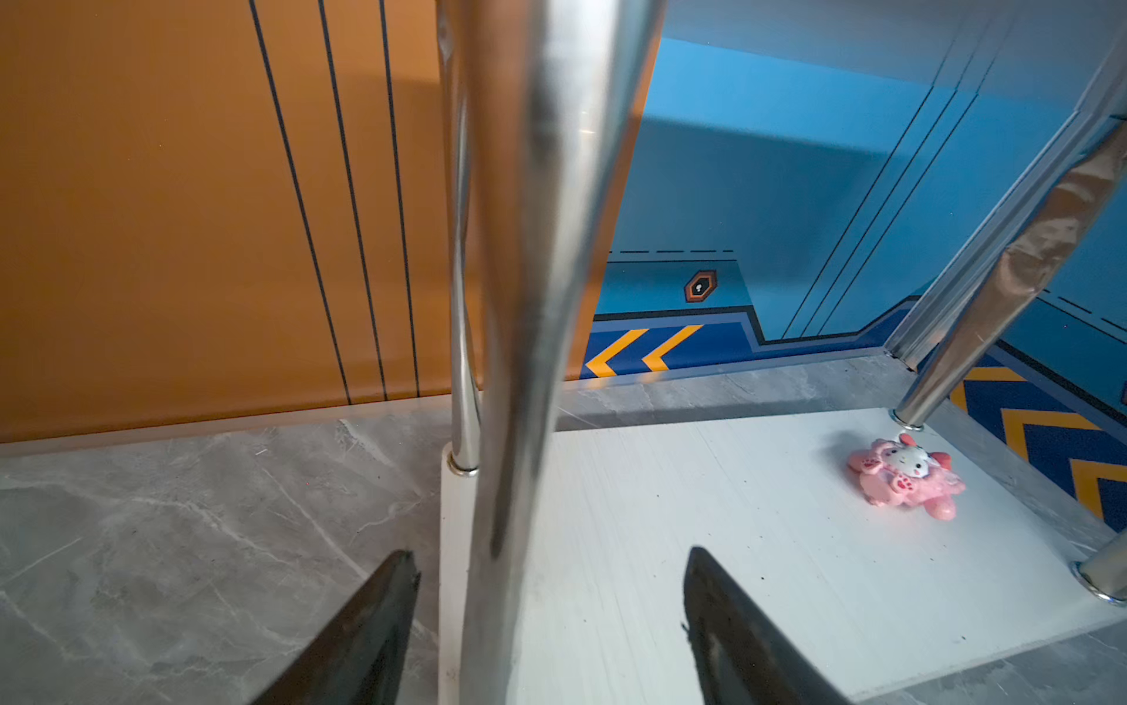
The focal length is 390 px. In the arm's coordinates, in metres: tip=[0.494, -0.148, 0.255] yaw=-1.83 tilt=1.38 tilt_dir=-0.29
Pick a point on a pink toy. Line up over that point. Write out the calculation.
Pink toy: at (903, 476)
Spot straight below the gripper: below the image
Error right in the image ≈ 0.312 m
Error up in the image ≈ 0.144 m
Image right, in the arm's axes = (cos(yaw), sin(yaw)) = (cos(-1.83), sin(-1.83)) = (-0.256, -0.967)
Image up, in the arm's axes = (-sin(yaw), cos(yaw)) = (0.967, -0.256)
Move = error right · image right + error up · image up = 0.312 · (-0.256, -0.967) + 0.144 · (0.967, -0.256) = (0.059, -0.339) m
New position = tip + move = (0.494, -0.148) + (0.059, -0.339) = (0.553, -0.487) m
Distance to move = √(0.059² + (-0.339)²) = 0.344 m
Lined up already (within 0.02 m)? 0.344 ≥ 0.02, so no
